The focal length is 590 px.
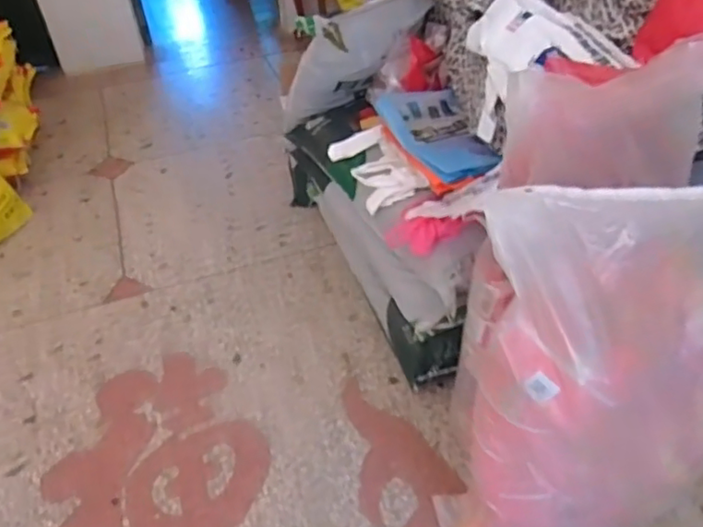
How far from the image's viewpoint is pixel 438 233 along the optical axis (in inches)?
51.84

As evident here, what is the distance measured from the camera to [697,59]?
3.602 ft

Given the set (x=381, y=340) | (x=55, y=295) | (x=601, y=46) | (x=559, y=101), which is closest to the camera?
(x=559, y=101)

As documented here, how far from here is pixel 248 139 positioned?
2.29 meters

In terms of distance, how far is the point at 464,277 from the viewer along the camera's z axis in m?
1.27

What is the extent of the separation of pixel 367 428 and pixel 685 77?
99.7 centimetres

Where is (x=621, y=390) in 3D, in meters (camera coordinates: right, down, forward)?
(0.426, 0.201, 0.944)

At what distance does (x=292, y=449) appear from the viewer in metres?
1.40

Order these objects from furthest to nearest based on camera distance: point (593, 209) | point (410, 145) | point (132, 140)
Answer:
point (132, 140), point (410, 145), point (593, 209)

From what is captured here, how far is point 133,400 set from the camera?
1.52 metres

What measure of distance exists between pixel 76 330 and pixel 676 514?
5.149 ft

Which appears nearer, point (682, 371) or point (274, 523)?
point (682, 371)

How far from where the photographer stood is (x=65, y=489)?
1344 millimetres

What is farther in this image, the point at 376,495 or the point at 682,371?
the point at 376,495

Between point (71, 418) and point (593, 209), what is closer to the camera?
point (593, 209)

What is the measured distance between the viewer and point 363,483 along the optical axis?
1.34m

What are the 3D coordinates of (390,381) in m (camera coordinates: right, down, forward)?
(0.099, 0.302, 1.515)

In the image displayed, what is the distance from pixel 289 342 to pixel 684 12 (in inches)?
46.59

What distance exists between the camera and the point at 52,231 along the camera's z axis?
200.4 centimetres

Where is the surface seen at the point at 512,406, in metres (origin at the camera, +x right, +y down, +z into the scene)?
(0.260, 0.231, 0.961)

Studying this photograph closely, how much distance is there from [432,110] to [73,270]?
1.20 m

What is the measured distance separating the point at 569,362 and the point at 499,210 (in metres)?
0.26

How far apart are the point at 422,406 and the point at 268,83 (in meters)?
1.86
